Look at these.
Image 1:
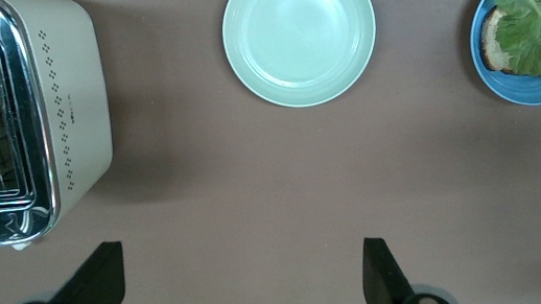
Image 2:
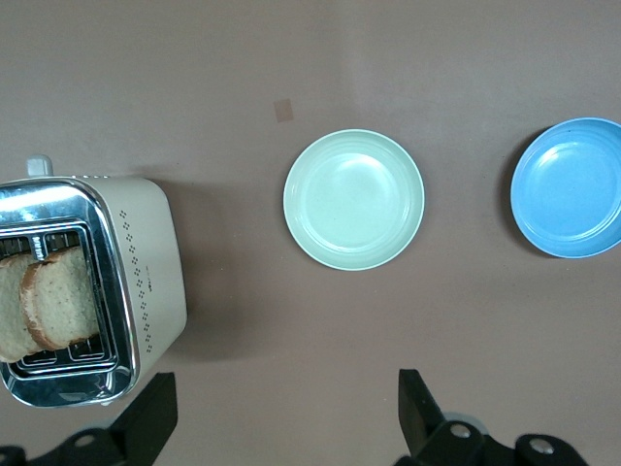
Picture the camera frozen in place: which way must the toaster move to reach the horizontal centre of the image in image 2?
Right.
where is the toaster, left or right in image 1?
Left.
